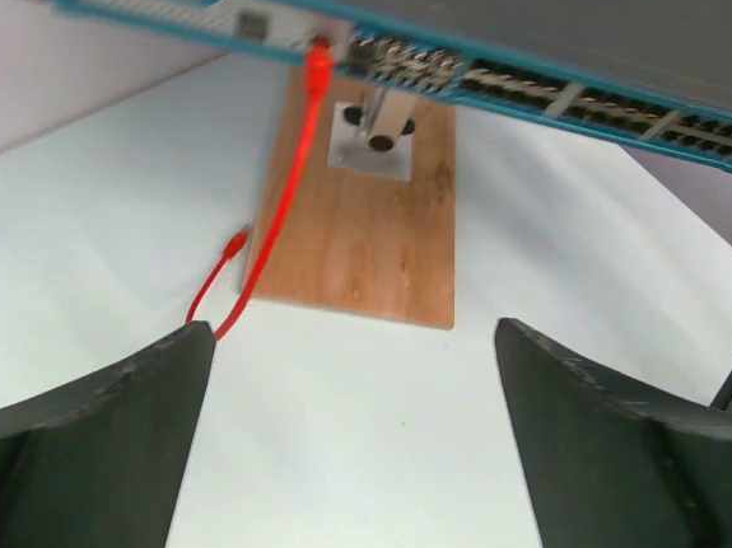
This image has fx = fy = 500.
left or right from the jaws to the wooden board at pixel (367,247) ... right
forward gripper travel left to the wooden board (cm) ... 28.1
